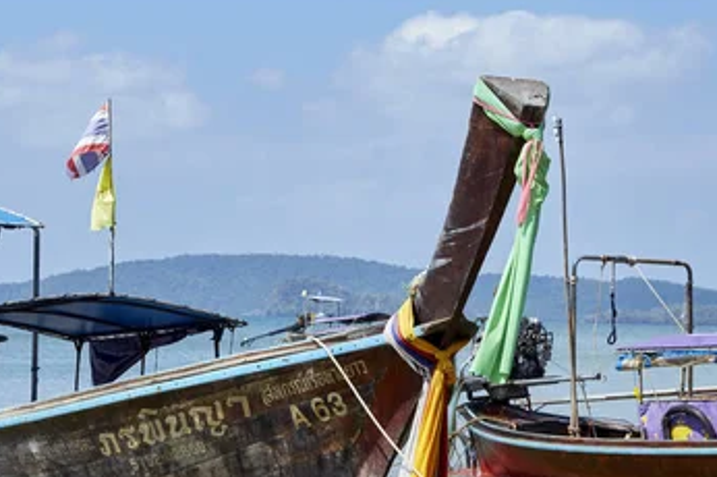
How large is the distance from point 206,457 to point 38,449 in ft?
5.62

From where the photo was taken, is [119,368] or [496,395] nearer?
[119,368]

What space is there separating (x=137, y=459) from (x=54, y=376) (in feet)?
131

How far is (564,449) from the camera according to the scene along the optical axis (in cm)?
1774

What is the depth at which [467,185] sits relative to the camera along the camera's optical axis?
8.24 metres

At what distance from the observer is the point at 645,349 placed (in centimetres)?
1700

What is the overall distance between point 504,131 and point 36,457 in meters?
4.73

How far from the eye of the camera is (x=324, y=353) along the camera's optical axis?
28.8ft

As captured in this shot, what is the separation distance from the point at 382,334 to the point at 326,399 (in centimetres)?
59

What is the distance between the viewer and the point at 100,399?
9717 millimetres

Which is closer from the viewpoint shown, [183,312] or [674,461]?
[183,312]

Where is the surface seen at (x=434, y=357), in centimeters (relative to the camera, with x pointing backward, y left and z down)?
(-859, -48, 76)

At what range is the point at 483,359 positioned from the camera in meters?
8.91

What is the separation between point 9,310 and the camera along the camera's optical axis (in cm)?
1196

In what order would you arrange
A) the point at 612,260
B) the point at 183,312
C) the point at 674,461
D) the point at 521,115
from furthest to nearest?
1. the point at 612,260
2. the point at 674,461
3. the point at 183,312
4. the point at 521,115

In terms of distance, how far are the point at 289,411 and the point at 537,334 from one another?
12.8m

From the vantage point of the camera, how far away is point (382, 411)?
28.8 feet

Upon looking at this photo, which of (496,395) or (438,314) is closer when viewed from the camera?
(438,314)

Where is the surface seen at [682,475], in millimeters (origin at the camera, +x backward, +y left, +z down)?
(-16256, -3862, 2831)

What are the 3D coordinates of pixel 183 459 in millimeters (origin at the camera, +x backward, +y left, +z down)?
(-9467, 1235, 1557)

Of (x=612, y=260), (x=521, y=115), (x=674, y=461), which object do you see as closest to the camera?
(x=521, y=115)

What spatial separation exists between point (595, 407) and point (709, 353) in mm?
17422

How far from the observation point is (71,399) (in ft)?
32.5
